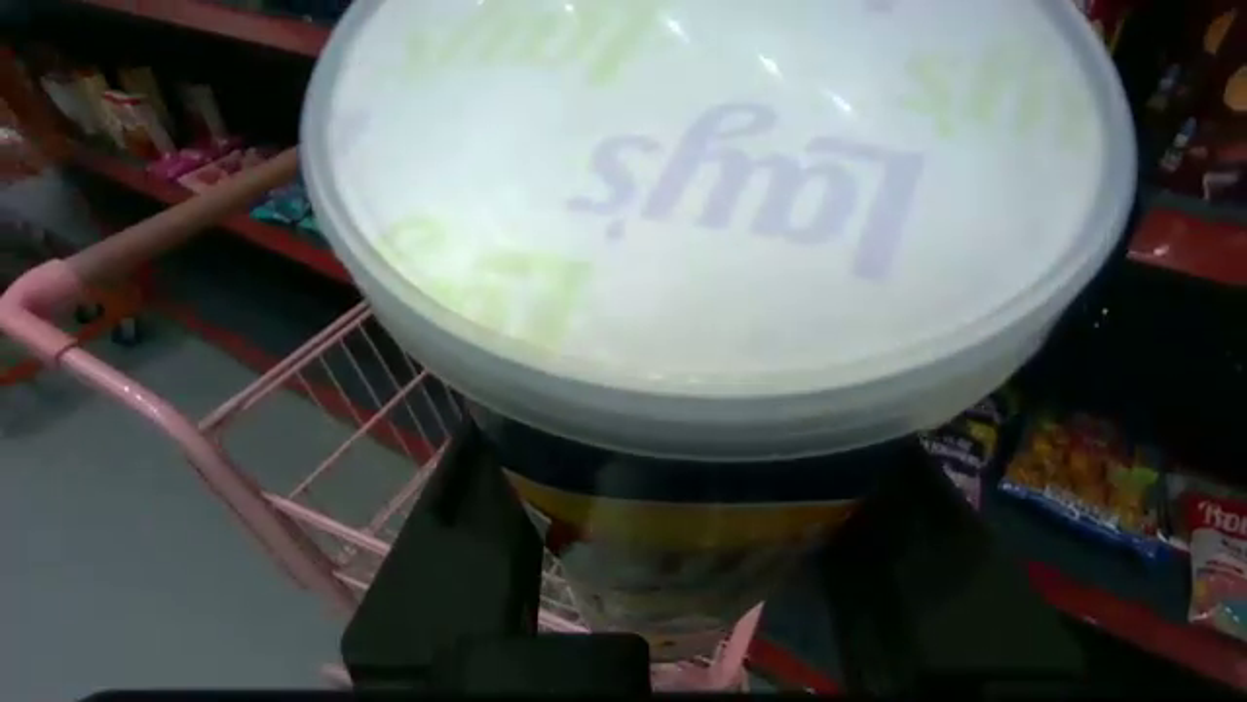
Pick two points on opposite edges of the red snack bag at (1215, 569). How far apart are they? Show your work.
Actual size ≈ 14.9 cm
Edges: (1215, 498), (1215, 628)
Size in pixels = 628 - 498 = 130 px
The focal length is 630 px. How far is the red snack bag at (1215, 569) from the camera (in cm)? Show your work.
Depth = focal length * actual size / size in pixels = 630 * 14.9 / 130 = 72.2 cm
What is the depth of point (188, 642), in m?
1.198
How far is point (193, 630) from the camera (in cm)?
121.2
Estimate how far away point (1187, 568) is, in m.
0.694
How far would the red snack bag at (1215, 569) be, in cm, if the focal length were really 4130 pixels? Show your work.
Depth = focal length * actual size / size in pixels = 4130 * 14.9 / 130 = 473.4 cm
